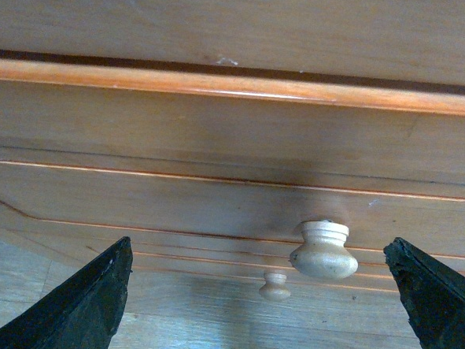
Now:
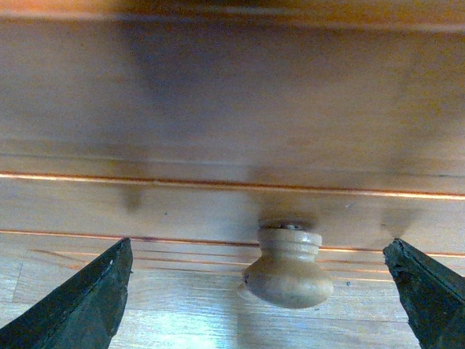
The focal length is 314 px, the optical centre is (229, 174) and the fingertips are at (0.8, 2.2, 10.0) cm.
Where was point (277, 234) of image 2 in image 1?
[318, 225]
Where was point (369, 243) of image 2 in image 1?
[384, 241]
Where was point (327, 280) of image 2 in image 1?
[354, 259]
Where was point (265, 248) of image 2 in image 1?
[308, 235]
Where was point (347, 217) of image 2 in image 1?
[369, 214]
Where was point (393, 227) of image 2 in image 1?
[402, 224]
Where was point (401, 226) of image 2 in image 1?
[408, 223]
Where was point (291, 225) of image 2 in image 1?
[326, 220]
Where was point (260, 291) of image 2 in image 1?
[307, 264]
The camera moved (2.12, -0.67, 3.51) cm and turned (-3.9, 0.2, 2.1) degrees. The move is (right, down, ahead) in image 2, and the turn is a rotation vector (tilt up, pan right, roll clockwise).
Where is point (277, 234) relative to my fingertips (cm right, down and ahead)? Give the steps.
Same point in image 1: (318, 225)
Lens distortion: small
With the camera's turn undone = (318, 225) rotated by (3.9, -0.2, -2.1) degrees = (317, 200)
Disparity in x = 317 - 277 = 40 px
Pixels from centre = 317 - 229 = 88 px
Depth = (focal length * move right - pixels from centre * move ahead) / disparity = (314 * 2.12 - 88 * 3.51) / 40 = (665.68 - 308.88) / 40 = 356.8 / 40 = 8.9 cm
Right of the camera = (x - centre x) * depth / focal length = (277 - 229) * 8.9 / 314 = 1.4 cm
Down from the camera = (y - centre y) * depth / focal length = (234 - 174) * 8.9 / 314 = 1.7 cm
From the fingertips = (right, down, depth) - fingertips = (1.4, 1.7, 8.9) - (0.8, 2.2, 10.0) = (0.6, -0.5, -1.1) cm
Between the fingers? maybe
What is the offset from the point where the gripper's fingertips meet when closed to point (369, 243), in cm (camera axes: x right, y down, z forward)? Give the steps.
Same point in image 1: (384, 241)
Lens distortion: small
With the camera's turn undone = (384, 241) rotated by (3.9, -0.2, -2.1) degrees = (383, 213)
Disparity in y = 213 - 243 = -30 px
Pixels from centre = 213 - 174 = 39 px
Depth = (focal length * move down - pixels from centre * move ahead) / disparity = (314 * (-0.67) - 39 * 3.51) / (-30) = (-210.38 - 136.89) / (-30) = -347.27 / (-30) = 11.6 cm
Right of the camera = (x - centre x) * depth / focal length = (369 - 229) * 11.6 / 314 = 5.2 cm
Down from the camera = (y - centre y) * depth / focal length = (243 - 174) * 11.6 / 314 = 2.5 cm
From the fingertips = (right, down, depth) - fingertips = (5.2, 2.5, 11.6) - (0.8, 2.2, 10.0) = (4.4, 0.3, 1.6) cm
Between the fingers? maybe
